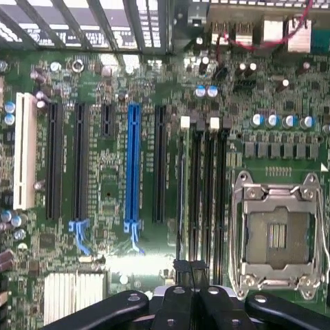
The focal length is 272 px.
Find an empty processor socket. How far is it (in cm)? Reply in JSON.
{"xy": [275, 236], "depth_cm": 21.9}
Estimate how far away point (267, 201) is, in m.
0.214
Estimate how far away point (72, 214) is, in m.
0.212
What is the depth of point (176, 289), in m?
0.102
